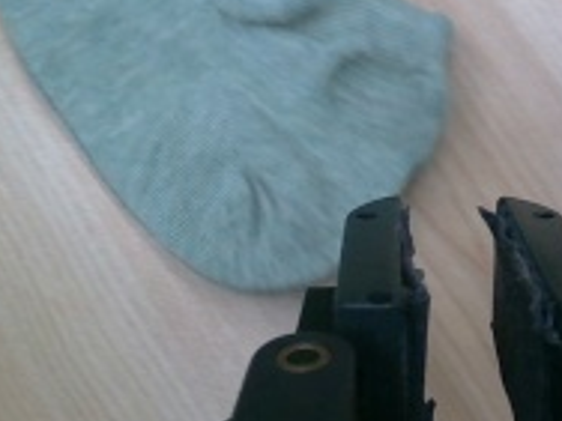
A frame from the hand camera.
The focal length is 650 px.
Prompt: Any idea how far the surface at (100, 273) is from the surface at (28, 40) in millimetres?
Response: 60 mm

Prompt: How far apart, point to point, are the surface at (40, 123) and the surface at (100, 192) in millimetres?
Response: 23 mm

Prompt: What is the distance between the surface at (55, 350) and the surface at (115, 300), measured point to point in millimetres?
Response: 18 mm

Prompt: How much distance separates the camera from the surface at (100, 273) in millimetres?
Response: 159 mm

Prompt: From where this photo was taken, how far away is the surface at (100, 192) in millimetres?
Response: 161 mm

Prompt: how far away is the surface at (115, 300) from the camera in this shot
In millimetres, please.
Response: 157 mm

